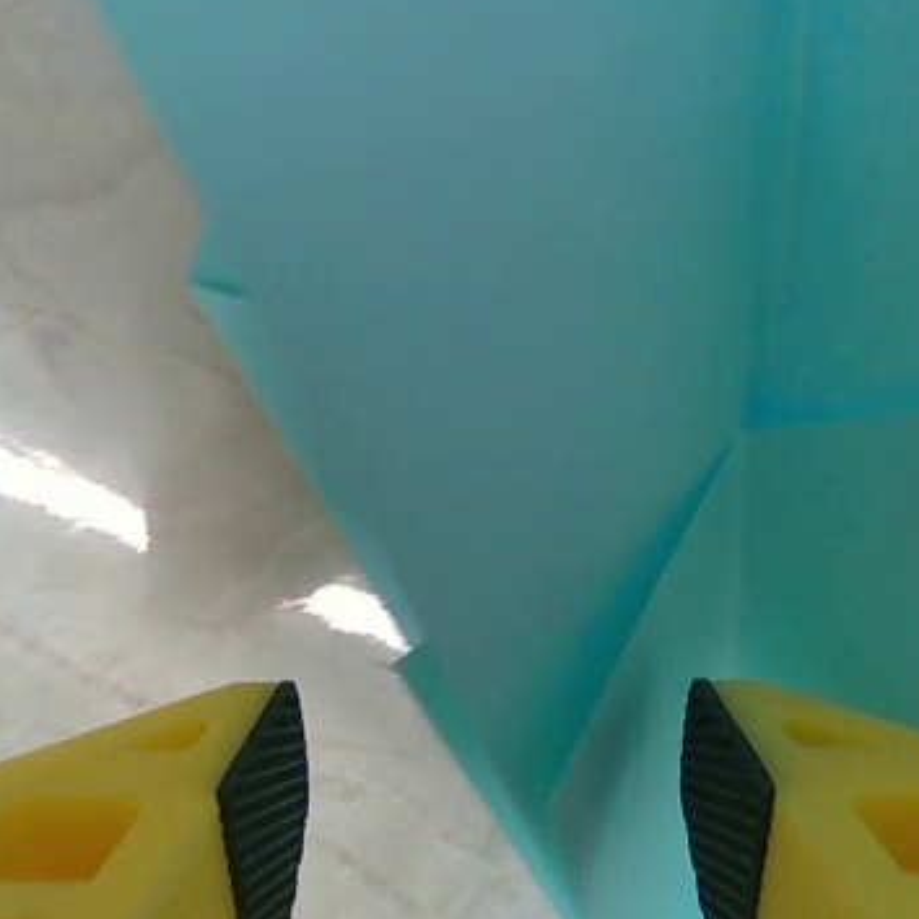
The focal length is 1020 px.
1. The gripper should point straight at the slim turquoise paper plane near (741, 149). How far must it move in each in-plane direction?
right by 3 cm and up by 4 cm
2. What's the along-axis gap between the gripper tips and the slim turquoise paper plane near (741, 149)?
4 cm
